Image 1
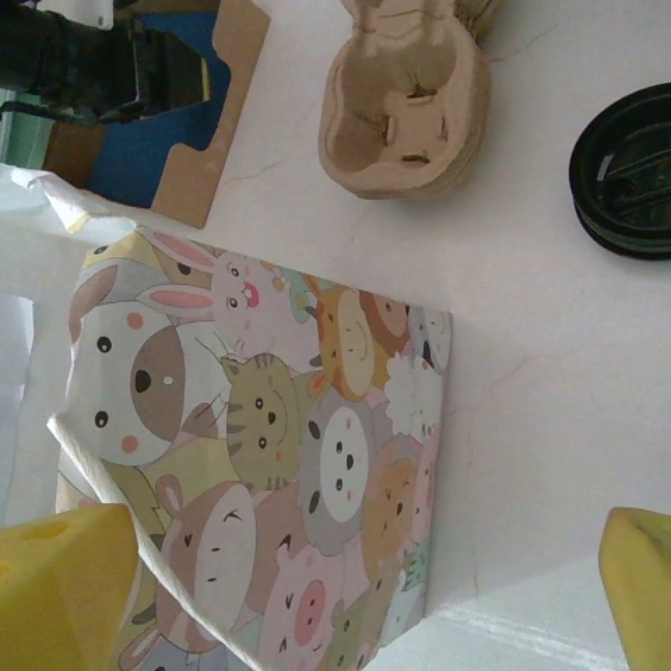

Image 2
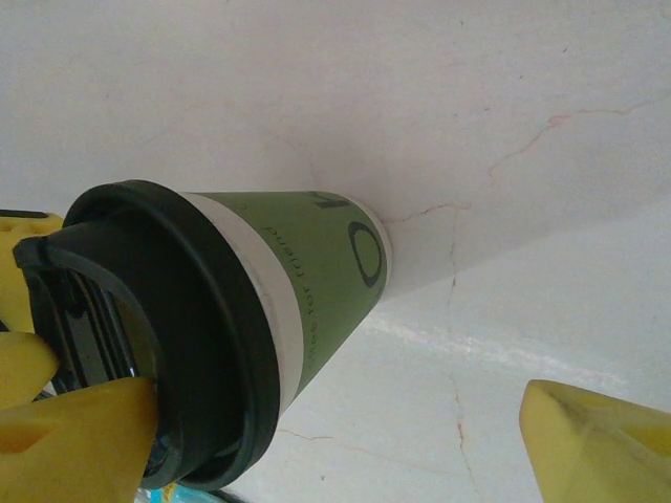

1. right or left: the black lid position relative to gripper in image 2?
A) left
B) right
A
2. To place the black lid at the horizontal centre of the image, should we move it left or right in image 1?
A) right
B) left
B
